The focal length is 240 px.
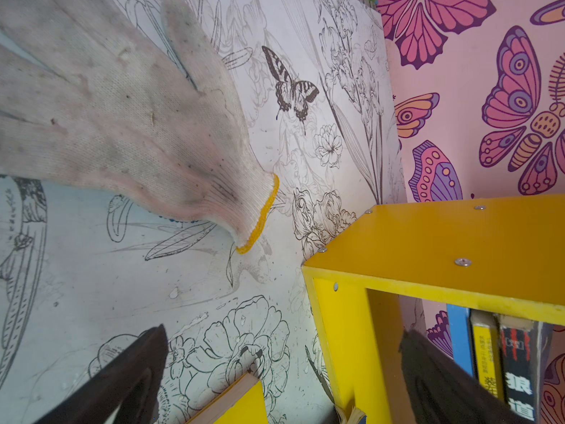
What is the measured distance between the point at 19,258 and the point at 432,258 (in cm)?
27.3

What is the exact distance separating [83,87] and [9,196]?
6.3 cm

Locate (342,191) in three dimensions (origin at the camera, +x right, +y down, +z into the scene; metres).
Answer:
(0.082, -0.027, 0.331)

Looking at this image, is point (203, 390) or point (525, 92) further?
point (525, 92)

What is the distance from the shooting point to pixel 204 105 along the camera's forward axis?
0.596 ft

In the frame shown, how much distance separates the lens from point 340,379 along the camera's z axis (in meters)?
0.288

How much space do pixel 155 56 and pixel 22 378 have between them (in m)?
0.179

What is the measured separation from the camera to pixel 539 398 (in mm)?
154

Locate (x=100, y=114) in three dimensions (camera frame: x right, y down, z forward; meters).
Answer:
(-0.102, -0.051, 0.135)

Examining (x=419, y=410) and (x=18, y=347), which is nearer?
(x=419, y=410)

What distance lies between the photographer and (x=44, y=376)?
125 mm

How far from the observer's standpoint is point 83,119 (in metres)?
0.129

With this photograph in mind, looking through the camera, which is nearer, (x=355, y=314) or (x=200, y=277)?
(x=200, y=277)

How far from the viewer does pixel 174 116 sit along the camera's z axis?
16.7cm

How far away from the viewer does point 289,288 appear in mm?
251

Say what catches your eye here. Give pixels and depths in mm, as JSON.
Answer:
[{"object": "white knit glove", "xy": [100, 117], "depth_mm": 135}]

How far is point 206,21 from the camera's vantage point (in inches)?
7.69

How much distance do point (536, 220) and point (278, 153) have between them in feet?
0.804
